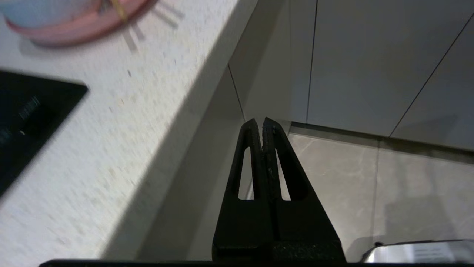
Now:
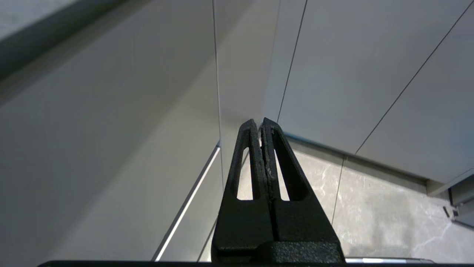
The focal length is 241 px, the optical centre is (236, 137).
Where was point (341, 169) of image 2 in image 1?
[378, 151]
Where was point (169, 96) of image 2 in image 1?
[216, 170]
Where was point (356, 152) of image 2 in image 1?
[390, 135]
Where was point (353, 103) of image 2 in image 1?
[379, 93]
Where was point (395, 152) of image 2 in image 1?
[432, 130]
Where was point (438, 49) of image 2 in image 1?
[460, 38]
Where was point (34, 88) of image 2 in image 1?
[155, 225]
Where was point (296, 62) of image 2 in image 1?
[316, 66]
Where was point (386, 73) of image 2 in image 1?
[408, 64]
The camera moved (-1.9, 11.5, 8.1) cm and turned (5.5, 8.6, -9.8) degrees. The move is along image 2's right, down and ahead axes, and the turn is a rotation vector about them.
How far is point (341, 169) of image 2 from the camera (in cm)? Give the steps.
Match in image 1: (378, 151)
Lens distortion: small
Without the rotation = (378, 151) rotated by (-5.5, -8.6, 9.8) degrees = (329, 192)
Disparity in y = 192 - 169 = 23 px
Pixels from centre = 192 - 137 = 55 px
Depth = (focal length * move down - pixels from centre * move ahead) / disparity = (241 * 11.5 - 55 * 8.1) / 23 = (2771.5 - 445.5) / 23 = 2326 / 23 = 101.1 cm
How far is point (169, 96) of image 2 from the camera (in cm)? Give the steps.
Match in image 1: (216, 170)
Lens distortion: small
Without the rotation = (216, 170) rotated by (-5.5, -8.6, 9.8) degrees = (171, 188)
Disparity in y = 188 - 96 = 92 px
Pixels from centre = 188 - 137 = 51 px
Depth = (focal length * move down - pixels from centre * move ahead) / disparity = (241 * 11.5 - 51 * 8.1) / 92 = (2771.5 - 413.1) / 92 = 2358.4 / 92 = 25.6 cm
